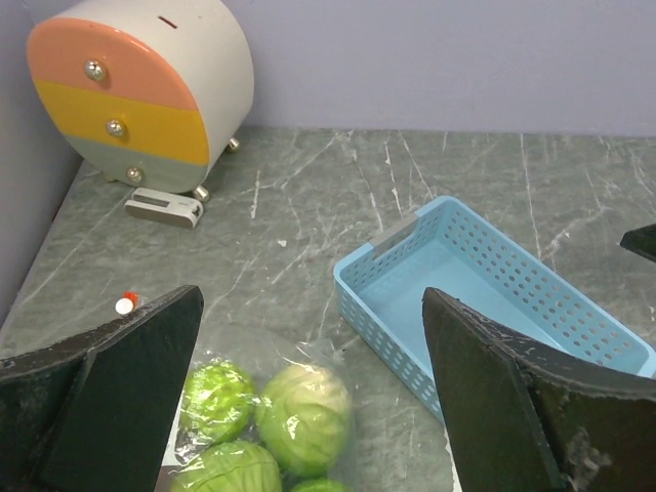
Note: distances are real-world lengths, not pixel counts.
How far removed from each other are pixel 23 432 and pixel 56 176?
681mm

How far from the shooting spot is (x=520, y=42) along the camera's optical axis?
62.6 centimetres

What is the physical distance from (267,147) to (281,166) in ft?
0.182

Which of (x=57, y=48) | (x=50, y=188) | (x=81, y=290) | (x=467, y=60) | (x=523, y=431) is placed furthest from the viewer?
(x=467, y=60)

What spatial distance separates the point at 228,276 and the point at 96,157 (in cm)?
25.7

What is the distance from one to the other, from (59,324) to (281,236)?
29.6cm

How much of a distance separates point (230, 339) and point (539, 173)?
589 millimetres

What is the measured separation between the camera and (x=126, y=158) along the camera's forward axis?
54.7 centimetres

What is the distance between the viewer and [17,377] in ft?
0.222

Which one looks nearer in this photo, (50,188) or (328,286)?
(328,286)

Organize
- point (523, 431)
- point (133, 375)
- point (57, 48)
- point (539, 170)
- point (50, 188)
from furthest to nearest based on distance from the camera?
1. point (539, 170)
2. point (50, 188)
3. point (57, 48)
4. point (133, 375)
5. point (523, 431)

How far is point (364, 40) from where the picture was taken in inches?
24.17

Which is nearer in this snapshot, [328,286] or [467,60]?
[328,286]

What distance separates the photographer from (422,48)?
2.063 ft

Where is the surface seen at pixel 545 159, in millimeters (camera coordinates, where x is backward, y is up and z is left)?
(-725, 163, -399)

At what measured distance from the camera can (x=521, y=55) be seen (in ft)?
2.112

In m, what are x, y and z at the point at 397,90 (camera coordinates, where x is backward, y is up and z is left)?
(-0.688, 0.272, -0.121)

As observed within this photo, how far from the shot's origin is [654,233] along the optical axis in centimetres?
28.6

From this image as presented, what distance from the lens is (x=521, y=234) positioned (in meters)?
0.611

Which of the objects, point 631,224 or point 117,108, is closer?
point 117,108

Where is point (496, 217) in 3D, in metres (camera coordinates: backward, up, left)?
(-0.629, 0.049, -0.267)

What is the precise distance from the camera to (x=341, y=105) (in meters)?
0.706

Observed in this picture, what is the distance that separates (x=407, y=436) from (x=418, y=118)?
54.5 cm
